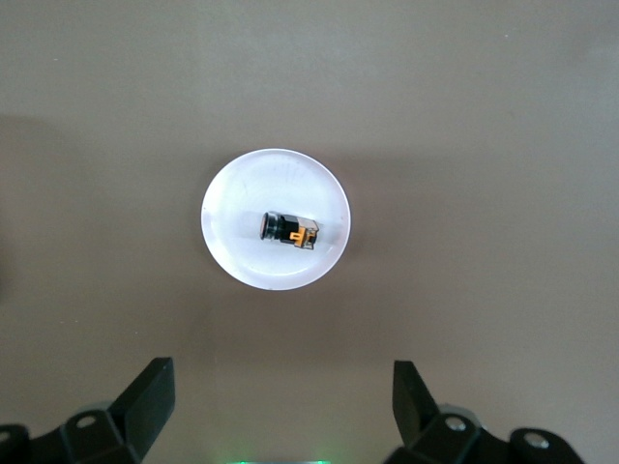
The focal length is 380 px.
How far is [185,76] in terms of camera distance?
42.6 cm

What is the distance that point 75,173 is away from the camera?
0.46 m

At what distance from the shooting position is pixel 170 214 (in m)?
0.48

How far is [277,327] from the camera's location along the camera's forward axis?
1.762 feet

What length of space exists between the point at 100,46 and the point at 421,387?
47.4 cm

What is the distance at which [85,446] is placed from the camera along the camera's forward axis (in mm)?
96

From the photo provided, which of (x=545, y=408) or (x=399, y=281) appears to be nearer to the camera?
(x=399, y=281)

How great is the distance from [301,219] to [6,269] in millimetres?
403

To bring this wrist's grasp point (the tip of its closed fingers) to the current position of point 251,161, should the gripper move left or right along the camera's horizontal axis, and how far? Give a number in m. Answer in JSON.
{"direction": "left", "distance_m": 0.061}

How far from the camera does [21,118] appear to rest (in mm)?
436

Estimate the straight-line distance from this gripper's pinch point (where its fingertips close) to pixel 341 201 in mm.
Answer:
326

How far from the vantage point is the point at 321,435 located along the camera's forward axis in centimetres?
60.5

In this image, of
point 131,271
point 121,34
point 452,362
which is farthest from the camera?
point 452,362

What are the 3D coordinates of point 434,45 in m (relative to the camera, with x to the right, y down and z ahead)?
(0.139, -0.213, 0.422)

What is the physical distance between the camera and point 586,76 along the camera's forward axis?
0.44 meters

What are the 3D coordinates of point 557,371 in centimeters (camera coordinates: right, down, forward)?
(38.2, 21.4, 57.5)

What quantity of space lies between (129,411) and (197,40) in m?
0.41

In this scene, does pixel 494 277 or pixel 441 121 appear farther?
pixel 494 277

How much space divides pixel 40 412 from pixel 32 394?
3.4 cm

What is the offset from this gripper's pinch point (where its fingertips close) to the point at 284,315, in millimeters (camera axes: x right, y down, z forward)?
(-27, 56, 367)

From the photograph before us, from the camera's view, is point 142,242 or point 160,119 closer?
point 160,119

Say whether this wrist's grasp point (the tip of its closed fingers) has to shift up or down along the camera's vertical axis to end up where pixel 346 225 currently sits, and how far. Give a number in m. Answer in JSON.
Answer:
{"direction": "up", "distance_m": 0.070}

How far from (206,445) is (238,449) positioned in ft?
0.17

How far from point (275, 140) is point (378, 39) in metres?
0.16

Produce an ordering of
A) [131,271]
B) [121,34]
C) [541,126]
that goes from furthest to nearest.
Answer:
[131,271], [541,126], [121,34]

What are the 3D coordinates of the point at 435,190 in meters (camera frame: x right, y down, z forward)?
(0.158, -0.055, 0.477)

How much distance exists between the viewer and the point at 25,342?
1.755 feet
